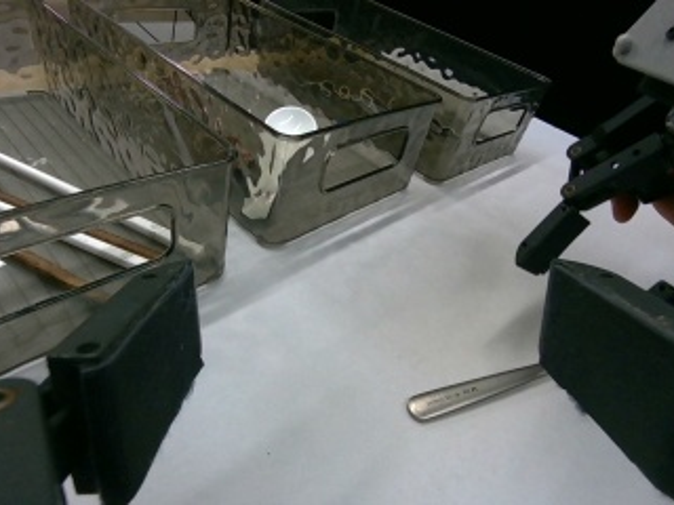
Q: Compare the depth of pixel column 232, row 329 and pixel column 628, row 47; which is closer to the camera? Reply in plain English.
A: Measured from the camera, the closer of pixel column 232, row 329 and pixel column 628, row 47 is pixel column 628, row 47.
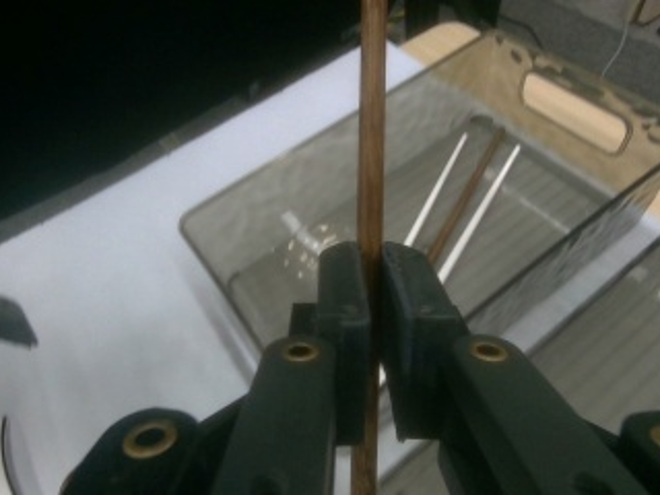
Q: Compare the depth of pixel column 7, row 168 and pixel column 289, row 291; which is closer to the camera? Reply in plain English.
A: Measured from the camera, the closer of pixel column 7, row 168 and pixel column 289, row 291 is pixel column 289, row 291.
